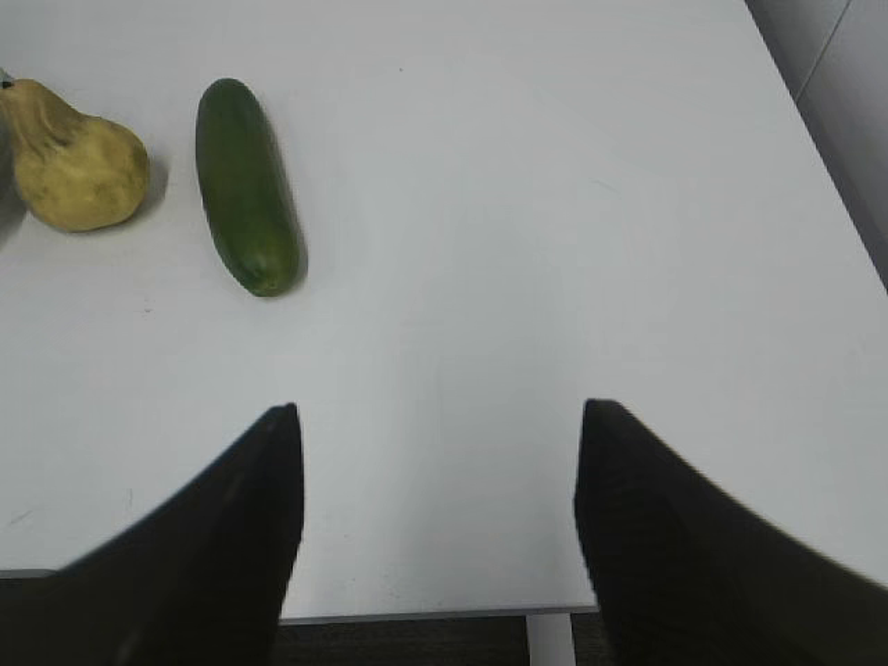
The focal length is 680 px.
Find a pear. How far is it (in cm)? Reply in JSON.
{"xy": [77, 167], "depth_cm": 38.0}
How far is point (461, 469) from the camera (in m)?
0.341
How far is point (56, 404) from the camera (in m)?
0.359
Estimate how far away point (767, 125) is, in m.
0.483
